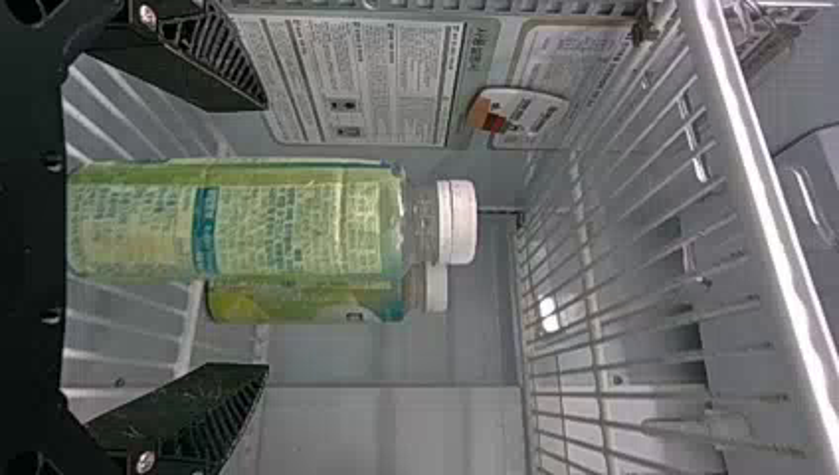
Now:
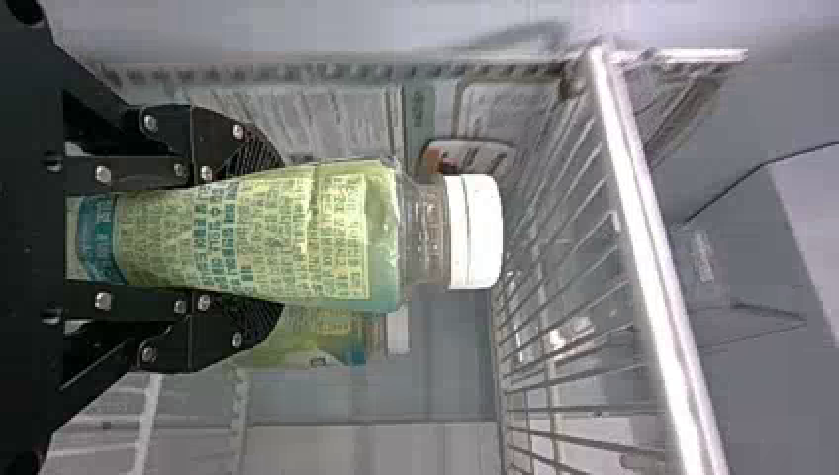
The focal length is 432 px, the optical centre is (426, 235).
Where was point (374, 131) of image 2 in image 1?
[426, 75]
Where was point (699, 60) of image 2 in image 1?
[784, 4]
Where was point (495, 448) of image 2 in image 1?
[518, 413]
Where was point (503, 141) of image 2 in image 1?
[557, 93]
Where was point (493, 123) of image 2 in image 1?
[552, 71]
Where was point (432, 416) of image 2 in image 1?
[454, 379]
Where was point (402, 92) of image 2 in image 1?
[464, 29]
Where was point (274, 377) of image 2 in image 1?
[293, 337]
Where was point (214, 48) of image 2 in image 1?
out of view
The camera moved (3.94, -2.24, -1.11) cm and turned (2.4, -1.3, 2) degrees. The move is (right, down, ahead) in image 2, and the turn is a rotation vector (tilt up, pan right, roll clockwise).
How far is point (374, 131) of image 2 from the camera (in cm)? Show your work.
Match in image 1: (426, 75)
Lens distortion: small
With the camera's turn undone = (426, 75) rotated by (-2.4, 1.3, -2) degrees = (431, 95)
Shift in x = 431 - 374 = 57 px
Pixels from centre = 431 - 426 = 5 px
Depth = (focal length * move right - pixels from centre * move ahead) / shift = (432 * 3.94 - 5 * (-1.11)) / 57 = (1702.08 - (-5.55)) / 57 = 1707.63 / 57 = 30.0 cm
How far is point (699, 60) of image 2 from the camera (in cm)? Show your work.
Match in image 1: (784, 4)
Lens distortion: small
With the camera's turn undone = (784, 4) rotated by (-2.4, 1.3, -2) degrees = (785, 10)
Shift in x = 785 - 699 = 86 px
Pixels from centre = 785 - 426 = 359 px
Depth = (focal length * move right - pixels from centre * move ahead) / shift = (432 * 3.94 - 359 * (-1.11)) / 86 = (1702.08 - (-398.49)) / 86 = 2100.57 / 86 = 24.4 cm
